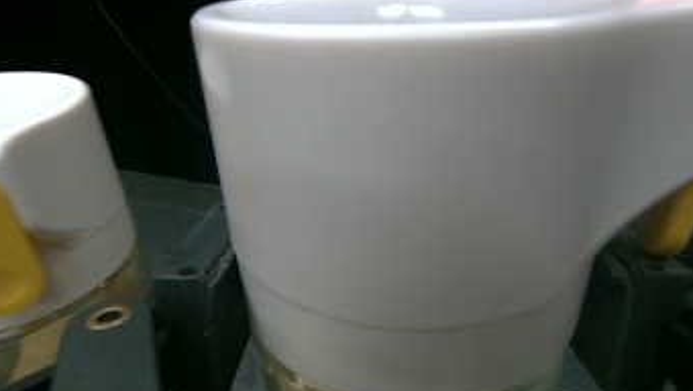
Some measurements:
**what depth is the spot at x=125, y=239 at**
Around 11.9 centimetres.

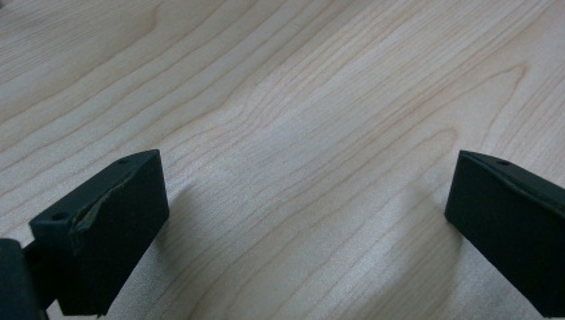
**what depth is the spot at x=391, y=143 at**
Around 11.1 centimetres.

